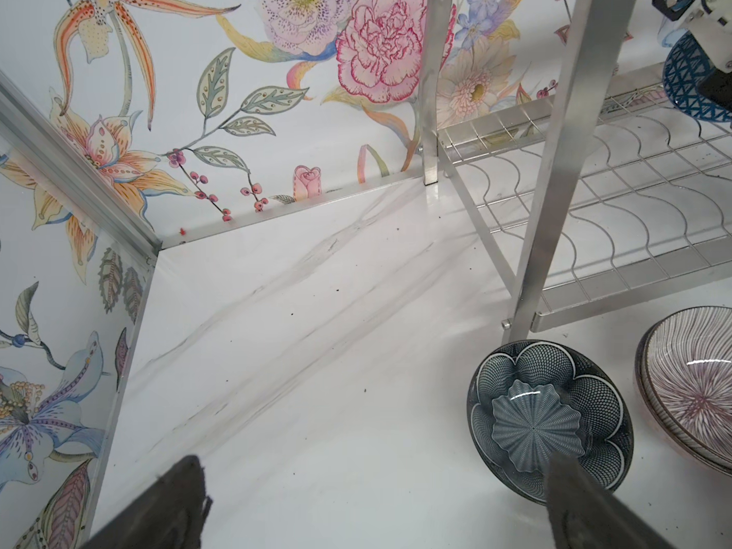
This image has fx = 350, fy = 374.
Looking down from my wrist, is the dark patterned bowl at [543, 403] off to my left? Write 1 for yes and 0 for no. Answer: 0
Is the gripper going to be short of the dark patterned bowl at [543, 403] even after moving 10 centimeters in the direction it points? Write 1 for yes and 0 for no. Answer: 1
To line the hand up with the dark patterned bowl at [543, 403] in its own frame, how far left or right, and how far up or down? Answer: 15.1 centimeters to the right and 14.2 centimeters down
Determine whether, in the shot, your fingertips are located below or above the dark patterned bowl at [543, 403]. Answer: below
